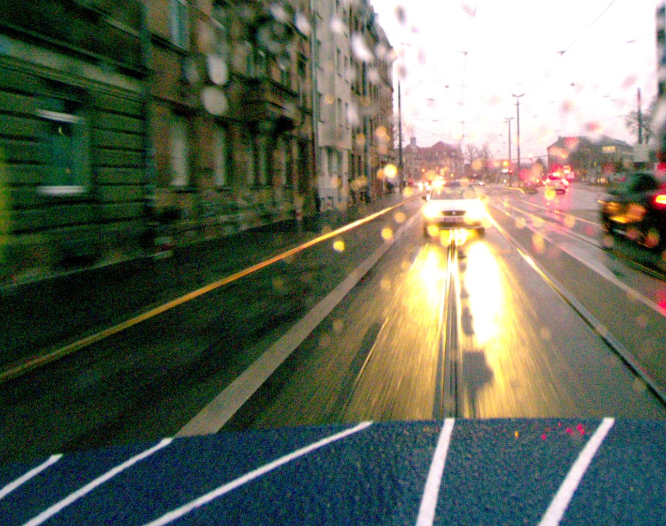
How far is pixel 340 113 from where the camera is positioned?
85.1 feet

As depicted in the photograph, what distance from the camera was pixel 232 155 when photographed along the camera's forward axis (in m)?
15.5

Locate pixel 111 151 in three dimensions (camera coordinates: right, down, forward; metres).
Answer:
(-4.18, -2.28, 10.44)

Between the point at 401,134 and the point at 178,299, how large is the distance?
47105 millimetres

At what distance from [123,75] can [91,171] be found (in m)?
2.14

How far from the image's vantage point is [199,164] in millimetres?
13598

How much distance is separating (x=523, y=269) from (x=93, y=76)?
29.2 feet

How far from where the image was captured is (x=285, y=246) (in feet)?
41.9

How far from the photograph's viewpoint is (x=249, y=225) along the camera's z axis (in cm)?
1633

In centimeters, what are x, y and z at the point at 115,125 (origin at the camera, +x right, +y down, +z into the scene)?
(-418, -282, 1049)

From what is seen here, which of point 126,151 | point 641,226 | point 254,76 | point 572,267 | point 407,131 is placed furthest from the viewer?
point 407,131

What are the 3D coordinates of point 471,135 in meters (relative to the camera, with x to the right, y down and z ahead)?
(12.61, -11.48, 40.42)

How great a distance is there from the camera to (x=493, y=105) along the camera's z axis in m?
22.9

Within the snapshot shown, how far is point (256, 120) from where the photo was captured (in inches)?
618

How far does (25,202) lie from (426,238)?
8.33 m

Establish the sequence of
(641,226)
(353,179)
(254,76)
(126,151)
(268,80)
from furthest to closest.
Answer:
(353,179)
(254,76)
(268,80)
(126,151)
(641,226)

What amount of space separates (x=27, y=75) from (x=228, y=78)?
22.3ft

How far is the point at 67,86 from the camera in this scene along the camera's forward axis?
30.7ft

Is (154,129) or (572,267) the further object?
(154,129)

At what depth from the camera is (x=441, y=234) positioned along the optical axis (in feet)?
41.1

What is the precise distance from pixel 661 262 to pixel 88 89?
36.5 feet

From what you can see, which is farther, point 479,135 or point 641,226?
point 479,135

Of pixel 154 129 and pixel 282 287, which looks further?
pixel 154 129
